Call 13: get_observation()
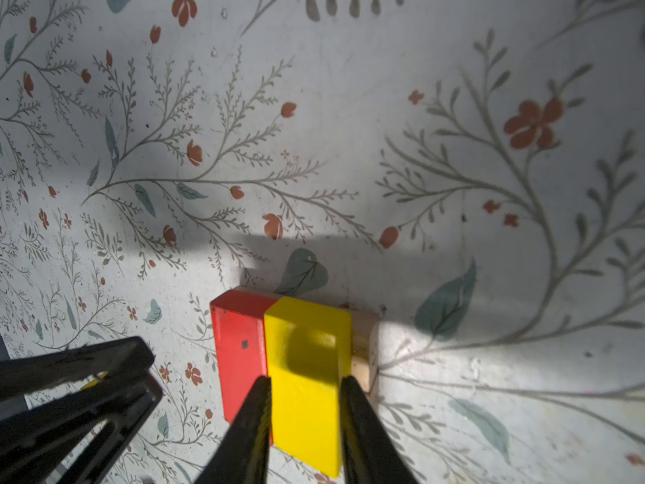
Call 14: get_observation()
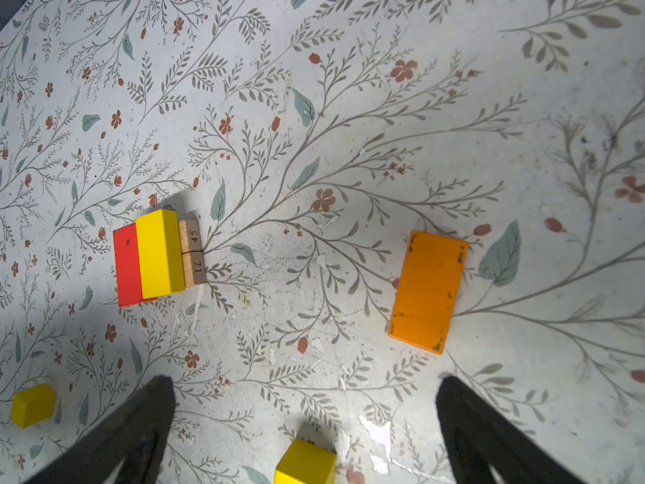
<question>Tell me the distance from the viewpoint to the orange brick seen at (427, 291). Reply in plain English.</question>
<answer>Depth: 0.150 metres.</answer>
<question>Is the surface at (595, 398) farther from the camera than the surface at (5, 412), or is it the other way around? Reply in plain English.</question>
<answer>It would be the surface at (5, 412).</answer>
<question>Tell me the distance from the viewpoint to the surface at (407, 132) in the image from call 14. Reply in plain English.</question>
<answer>0.170 metres, roughly.</answer>
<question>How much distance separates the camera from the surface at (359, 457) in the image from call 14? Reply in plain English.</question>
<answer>It's roughly 0.173 metres from the lens.</answer>
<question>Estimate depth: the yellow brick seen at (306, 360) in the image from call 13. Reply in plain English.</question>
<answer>0.097 metres or so.</answer>
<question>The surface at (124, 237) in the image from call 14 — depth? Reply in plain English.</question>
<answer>About 0.211 metres.</answer>
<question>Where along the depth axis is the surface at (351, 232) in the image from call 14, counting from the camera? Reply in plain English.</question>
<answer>Approximately 0.179 metres.</answer>
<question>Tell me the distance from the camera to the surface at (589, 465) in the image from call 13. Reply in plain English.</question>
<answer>It's roughly 0.096 metres from the lens.</answer>
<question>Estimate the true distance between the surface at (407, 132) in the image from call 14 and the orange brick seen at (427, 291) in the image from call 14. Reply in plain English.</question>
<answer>Approximately 0.090 metres.</answer>
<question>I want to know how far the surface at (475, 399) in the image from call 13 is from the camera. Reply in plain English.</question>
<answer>Close to 0.106 metres.</answer>
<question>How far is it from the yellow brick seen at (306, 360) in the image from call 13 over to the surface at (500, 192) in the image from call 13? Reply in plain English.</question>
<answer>It comes to 0.081 metres.</answer>
